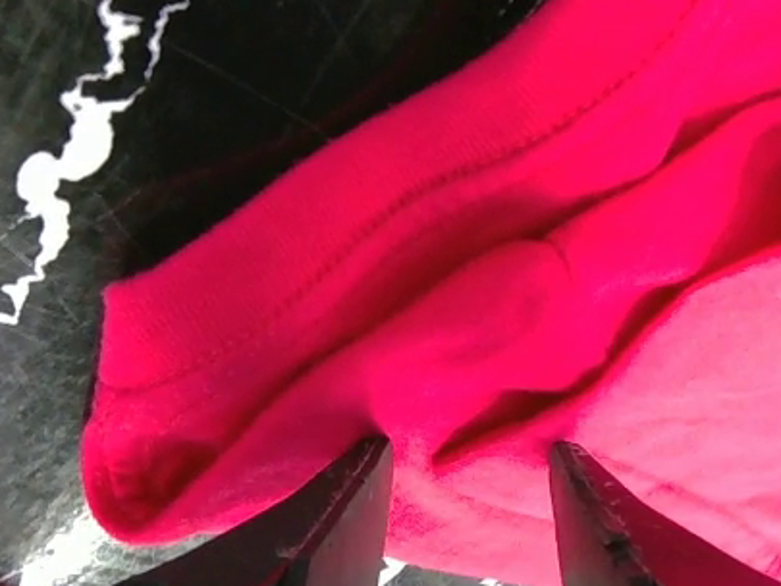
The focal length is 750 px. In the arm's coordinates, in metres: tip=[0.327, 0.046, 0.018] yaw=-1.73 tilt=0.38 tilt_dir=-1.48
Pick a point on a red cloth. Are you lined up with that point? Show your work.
Red cloth: at (737, 232)
Spot straight below the gripper: (463, 451)
Offset right in the image ≈ 0.050 m
Offset up in the image ≈ 0.042 m
Image right, in the arm's axes = (cos(yaw), sin(yaw)) = (cos(-1.73), sin(-1.73)) = (-0.159, -0.987)
Image up, in the arm's axes = (-sin(yaw), cos(yaw)) = (0.987, -0.159)
Move = offset right × image right + offset up × image up = 0.050 × (-0.159, -0.987) + 0.042 × (0.987, -0.159) = (0.034, -0.056) m
Target = tip + move = (0.327, 0.046) + (0.034, -0.056) = (0.361, -0.010) m
Distance to move = √(0.034² + (-0.056)²) = 0.066 m
Lined up (within 0.02 m)? 0.066 ≥ 0.02, so no
